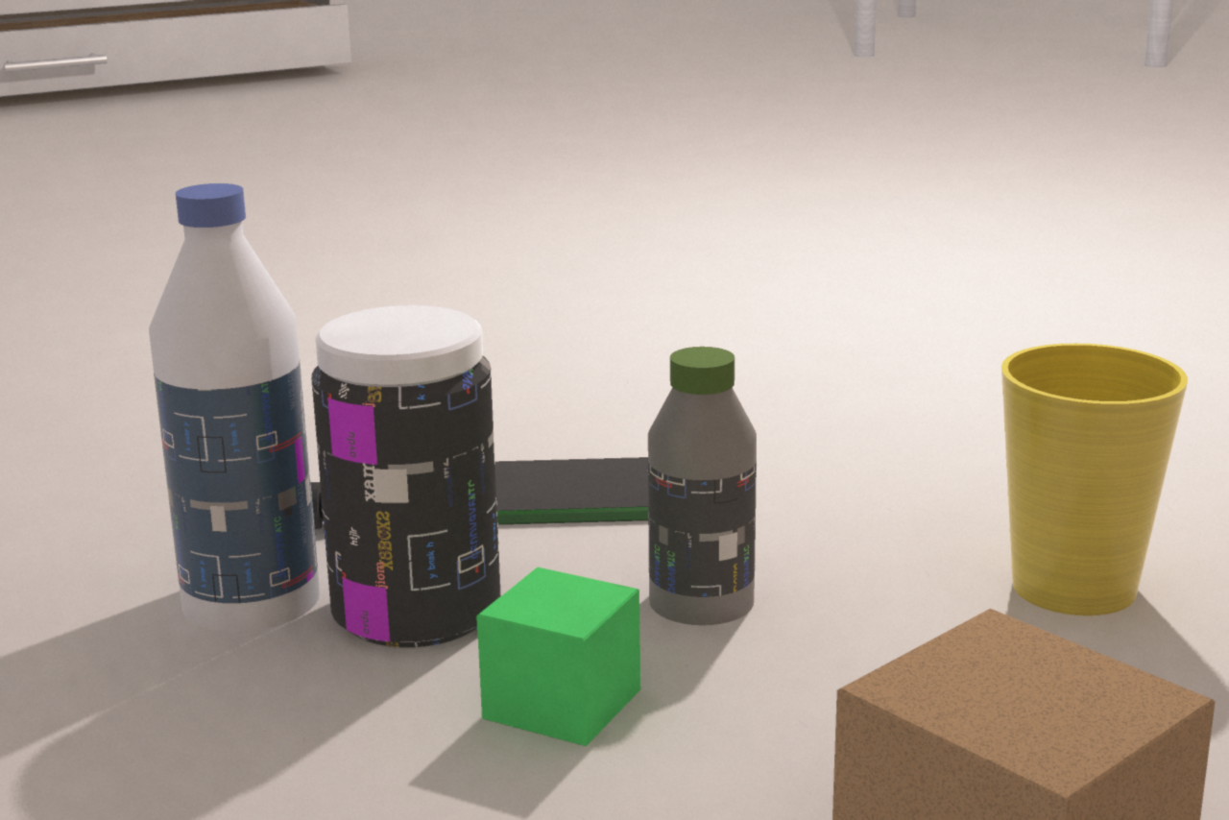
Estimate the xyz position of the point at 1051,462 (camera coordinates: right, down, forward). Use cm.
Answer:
(20.0, 2.4, 78.1)

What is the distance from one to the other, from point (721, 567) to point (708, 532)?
0.02 meters

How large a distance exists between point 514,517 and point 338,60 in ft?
4.66

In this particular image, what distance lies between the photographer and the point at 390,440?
74.8 cm

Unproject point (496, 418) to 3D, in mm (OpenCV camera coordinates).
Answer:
(-73, 5, 1065)

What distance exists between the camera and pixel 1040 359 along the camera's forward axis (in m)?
0.83

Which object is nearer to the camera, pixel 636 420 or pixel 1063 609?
pixel 1063 609

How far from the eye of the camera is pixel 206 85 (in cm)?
218.1

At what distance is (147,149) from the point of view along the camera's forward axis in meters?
1.83

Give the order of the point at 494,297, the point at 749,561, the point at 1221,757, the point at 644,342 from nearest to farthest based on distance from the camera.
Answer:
the point at 1221,757
the point at 749,561
the point at 644,342
the point at 494,297

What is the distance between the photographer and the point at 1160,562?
862 mm

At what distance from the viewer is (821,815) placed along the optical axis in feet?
2.17

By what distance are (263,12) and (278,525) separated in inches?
58.26

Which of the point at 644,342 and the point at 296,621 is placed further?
the point at 644,342

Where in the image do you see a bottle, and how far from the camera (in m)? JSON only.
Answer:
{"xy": [702, 494], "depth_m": 0.783}

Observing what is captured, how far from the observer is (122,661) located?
0.78 m

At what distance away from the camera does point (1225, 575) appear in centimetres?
84.7

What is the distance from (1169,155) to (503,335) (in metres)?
0.84
